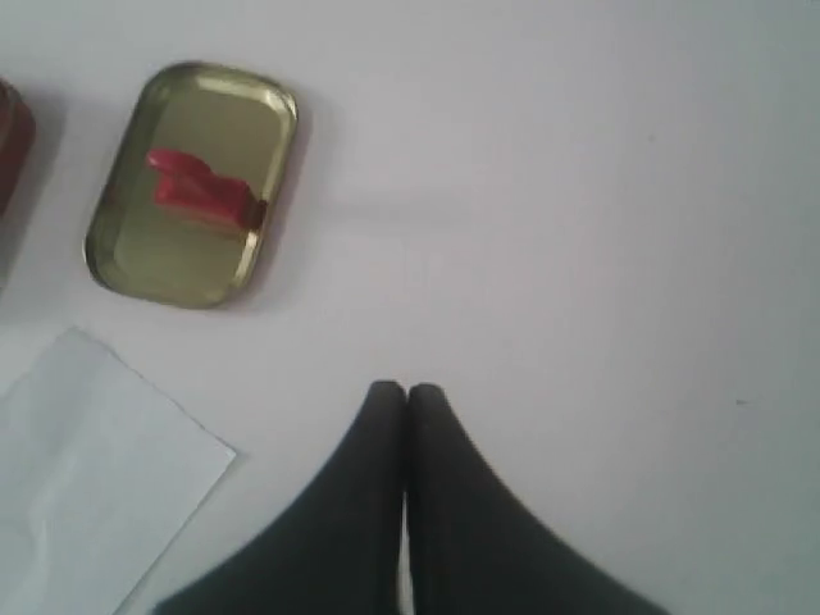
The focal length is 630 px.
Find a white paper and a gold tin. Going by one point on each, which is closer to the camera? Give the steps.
White paper: pixel (106, 467), depth: about 30.7 cm
Gold tin: pixel (226, 115), depth: about 36.4 cm
Compare the depths: 30.7 < 36.4
Closer to the camera: white paper
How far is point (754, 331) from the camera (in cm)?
32.5
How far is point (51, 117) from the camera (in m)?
0.36
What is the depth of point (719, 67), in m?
0.38
